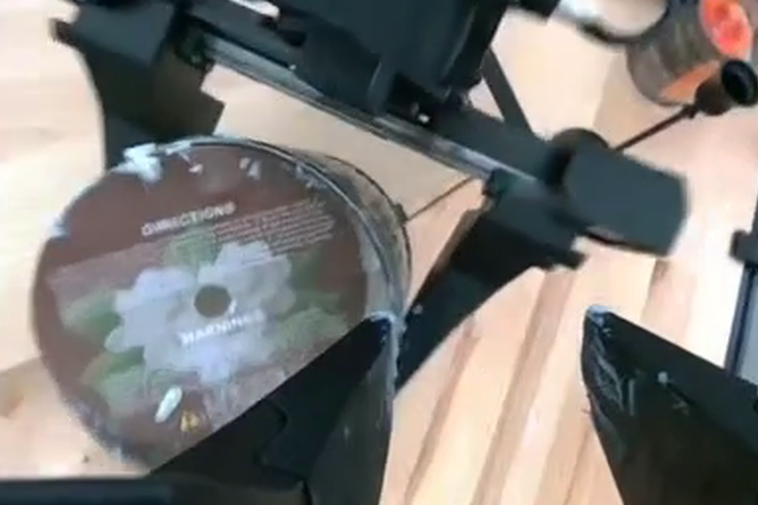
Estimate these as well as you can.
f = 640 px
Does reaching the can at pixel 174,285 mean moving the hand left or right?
Left.
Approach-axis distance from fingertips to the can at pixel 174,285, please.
35 mm.
